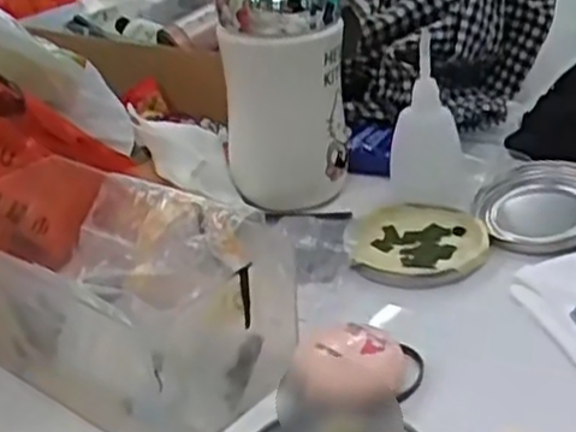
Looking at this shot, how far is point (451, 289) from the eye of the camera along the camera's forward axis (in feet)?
1.436

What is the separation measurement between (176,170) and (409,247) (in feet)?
0.472

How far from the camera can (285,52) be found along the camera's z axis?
0.481 metres

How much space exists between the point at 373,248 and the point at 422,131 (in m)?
0.084

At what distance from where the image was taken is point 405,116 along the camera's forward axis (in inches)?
20.23

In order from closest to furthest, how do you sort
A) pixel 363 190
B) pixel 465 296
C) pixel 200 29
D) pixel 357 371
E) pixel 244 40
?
pixel 357 371
pixel 465 296
pixel 244 40
pixel 363 190
pixel 200 29

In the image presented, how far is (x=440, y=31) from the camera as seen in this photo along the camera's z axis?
0.593m

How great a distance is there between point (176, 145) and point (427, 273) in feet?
0.556

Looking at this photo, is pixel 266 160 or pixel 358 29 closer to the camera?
pixel 266 160

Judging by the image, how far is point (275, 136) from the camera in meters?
0.518

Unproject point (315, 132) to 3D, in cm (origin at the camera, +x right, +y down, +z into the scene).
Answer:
(1.7, -5.1, 51.4)

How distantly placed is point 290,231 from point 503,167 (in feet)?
0.505

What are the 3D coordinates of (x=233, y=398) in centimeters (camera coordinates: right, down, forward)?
(-2.4, 8.2, 37.5)

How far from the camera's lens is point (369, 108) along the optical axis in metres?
0.617

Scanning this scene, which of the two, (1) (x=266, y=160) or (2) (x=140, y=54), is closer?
(1) (x=266, y=160)

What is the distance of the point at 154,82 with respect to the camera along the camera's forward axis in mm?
632

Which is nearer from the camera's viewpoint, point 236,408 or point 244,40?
point 236,408

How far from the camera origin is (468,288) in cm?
43.8

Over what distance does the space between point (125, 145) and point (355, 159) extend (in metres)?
0.163

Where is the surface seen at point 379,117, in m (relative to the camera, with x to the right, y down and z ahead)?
(0.067, -0.072, 0.611)

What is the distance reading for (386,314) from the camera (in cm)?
42.0

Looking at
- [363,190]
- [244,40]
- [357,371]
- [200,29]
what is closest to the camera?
[357,371]

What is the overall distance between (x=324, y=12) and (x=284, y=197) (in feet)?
0.400
